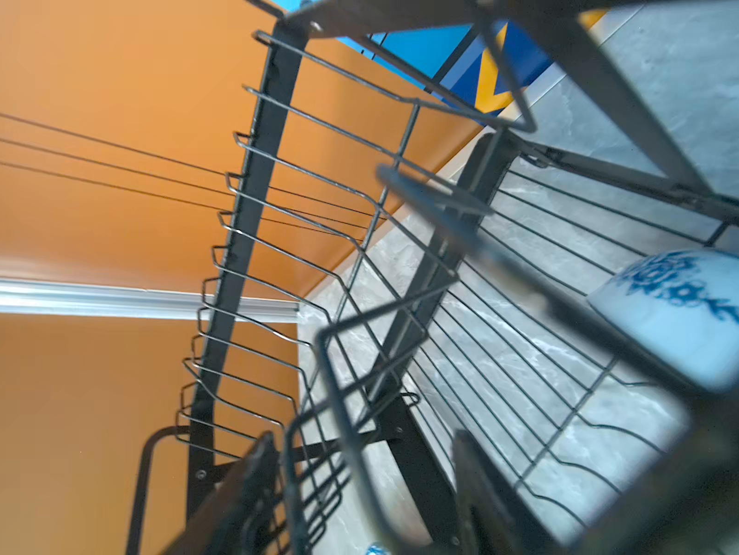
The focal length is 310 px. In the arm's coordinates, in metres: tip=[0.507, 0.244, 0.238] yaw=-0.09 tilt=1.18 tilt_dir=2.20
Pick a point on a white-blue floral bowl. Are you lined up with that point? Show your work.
White-blue floral bowl: pixel (699, 312)
Going straight down, the gripper lands at: (642, 403)
Error right in the image ≈ 0.062 m
Error up in the image ≈ 0.038 m
Image right, in the arm's axes = (cos(yaw), sin(yaw)) = (cos(-0.09), sin(-0.09)) = (0.996, -0.090)
Image up, in the arm's axes = (-sin(yaw), cos(yaw)) = (0.090, 0.996)
Move = error right × image right + error up × image up = 0.062 × (0.996, -0.090) + 0.038 × (0.090, 0.996) = (0.065, 0.032) m
New position = tip + move = (0.507, 0.244) + (0.065, 0.032) = (0.572, 0.276) m
Distance to move = √(0.065² + 0.032²) = 0.072 m
Lined up (within 0.02 m)? 0.072 ≥ 0.02, so no
